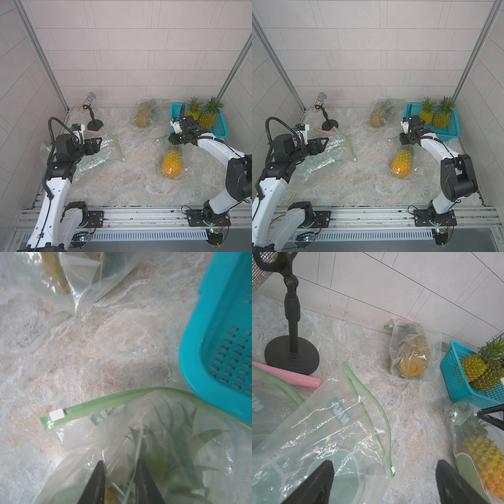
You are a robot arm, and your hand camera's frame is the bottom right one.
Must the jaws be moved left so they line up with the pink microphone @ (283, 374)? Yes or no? Yes.
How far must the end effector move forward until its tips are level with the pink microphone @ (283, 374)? Around 20.6 centimetres to go.
